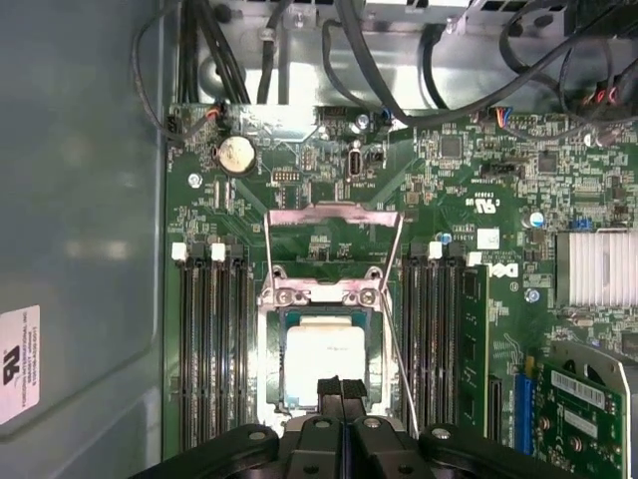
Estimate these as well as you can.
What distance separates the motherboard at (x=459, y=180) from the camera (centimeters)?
23.1 centimetres.
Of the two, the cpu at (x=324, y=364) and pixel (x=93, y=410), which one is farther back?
The cpu at (x=324, y=364).
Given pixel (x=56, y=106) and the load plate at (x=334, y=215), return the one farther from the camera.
The load plate at (x=334, y=215).
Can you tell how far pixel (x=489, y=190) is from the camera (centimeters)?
23.1 centimetres.
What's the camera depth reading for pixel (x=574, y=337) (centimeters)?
23.2 centimetres.
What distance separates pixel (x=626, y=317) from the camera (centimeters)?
23.4 centimetres.
